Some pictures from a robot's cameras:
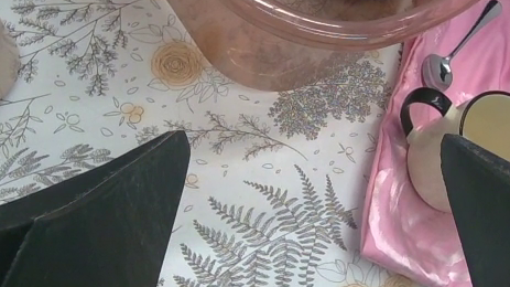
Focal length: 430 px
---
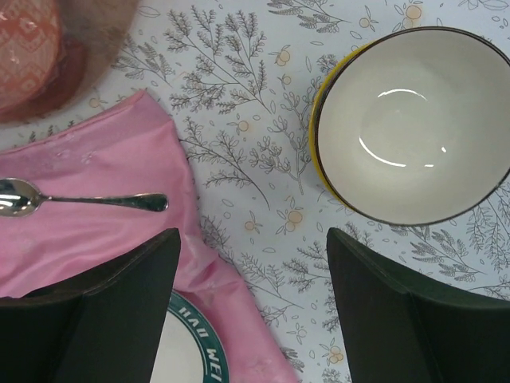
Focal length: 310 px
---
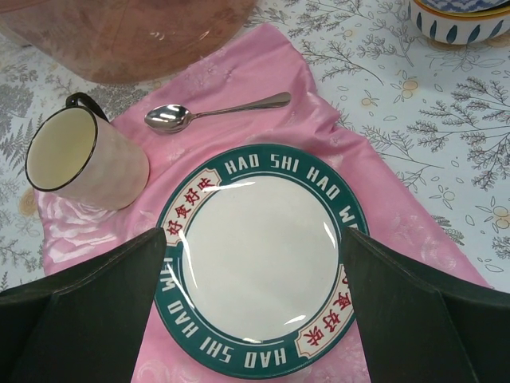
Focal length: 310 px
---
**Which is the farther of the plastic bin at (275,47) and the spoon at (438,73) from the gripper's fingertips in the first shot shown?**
spoon

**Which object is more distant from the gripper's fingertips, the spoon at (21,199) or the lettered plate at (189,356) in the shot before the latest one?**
spoon

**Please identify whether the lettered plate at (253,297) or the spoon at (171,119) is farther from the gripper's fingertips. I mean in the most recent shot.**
spoon

